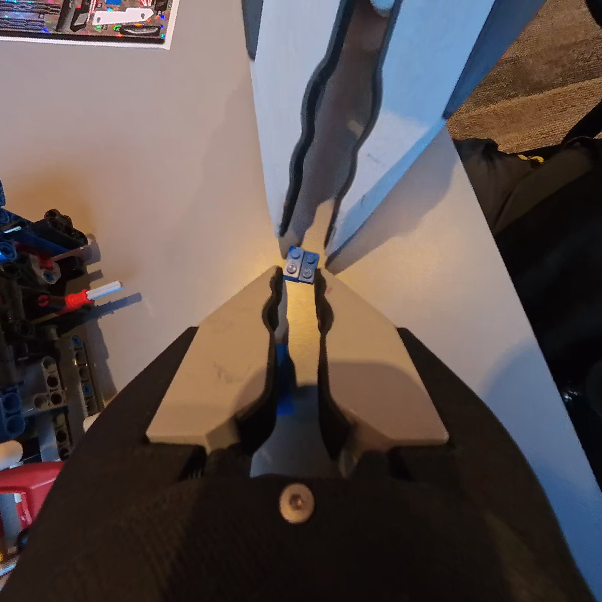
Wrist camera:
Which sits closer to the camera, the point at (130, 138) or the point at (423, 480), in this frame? the point at (423, 480)
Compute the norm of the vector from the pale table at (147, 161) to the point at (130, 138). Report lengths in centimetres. 1.8 centimetres
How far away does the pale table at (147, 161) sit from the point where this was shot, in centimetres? 16.7 centimetres
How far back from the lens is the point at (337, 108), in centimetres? 17.0 centimetres
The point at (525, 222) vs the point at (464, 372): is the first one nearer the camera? no
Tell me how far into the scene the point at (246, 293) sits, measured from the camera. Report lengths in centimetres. 11.0 centimetres
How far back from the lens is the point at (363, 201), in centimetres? 11.4 centimetres
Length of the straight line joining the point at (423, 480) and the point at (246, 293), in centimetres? 7.9 centimetres
